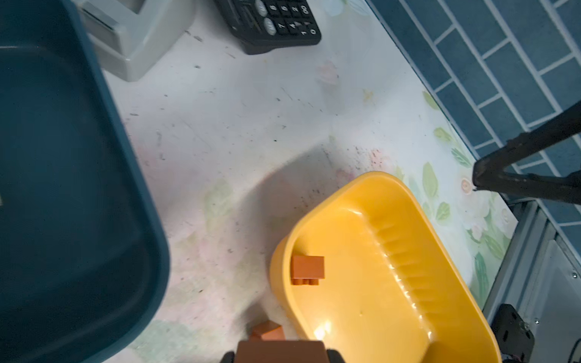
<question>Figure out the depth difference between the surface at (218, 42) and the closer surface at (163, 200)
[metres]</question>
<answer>0.076 meters</answer>
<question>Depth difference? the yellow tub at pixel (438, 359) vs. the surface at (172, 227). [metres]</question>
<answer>0.059 meters</answer>
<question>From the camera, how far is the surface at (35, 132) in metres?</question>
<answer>0.191 meters</answer>
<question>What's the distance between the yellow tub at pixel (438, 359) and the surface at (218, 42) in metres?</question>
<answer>0.414 meters</answer>
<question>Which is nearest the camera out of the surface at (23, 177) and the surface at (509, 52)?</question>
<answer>the surface at (23, 177)</answer>
